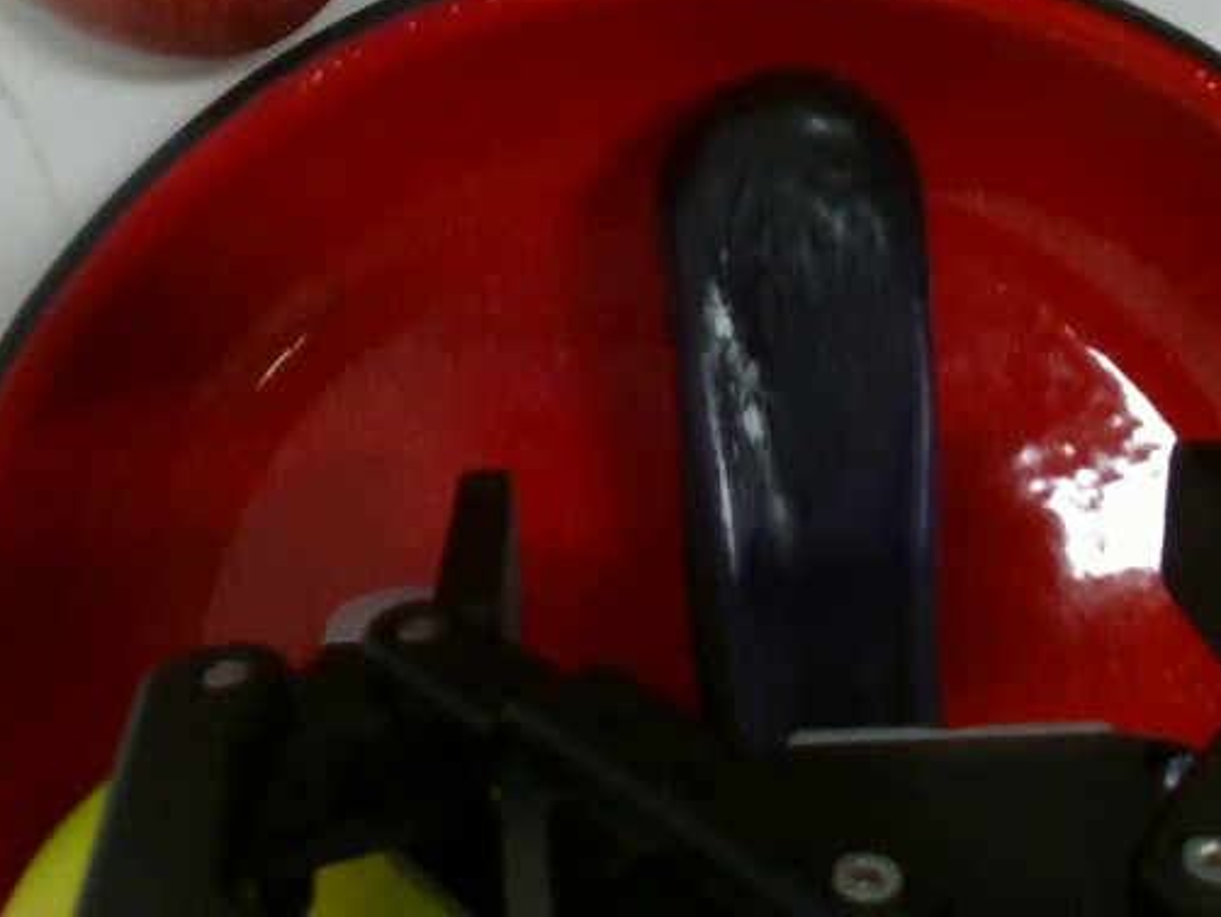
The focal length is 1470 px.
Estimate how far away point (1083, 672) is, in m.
0.23
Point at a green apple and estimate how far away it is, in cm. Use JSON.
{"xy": [52, 874], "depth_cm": 18.0}
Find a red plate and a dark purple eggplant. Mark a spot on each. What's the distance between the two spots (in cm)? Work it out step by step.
Red plate: at (307, 358), depth ≈ 23.1 cm
Dark purple eggplant: at (803, 407), depth ≈ 19.8 cm
Difference in the image plane ≈ 7.4 cm
Depth difference = 23.1 - 19.8 = 3.3 cm
Distance = √(difference in the image plane² + depth difference²) = √(7.4² + 3.3²) = 8.1 cm
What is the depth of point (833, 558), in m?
0.20
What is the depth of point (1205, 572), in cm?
17.3
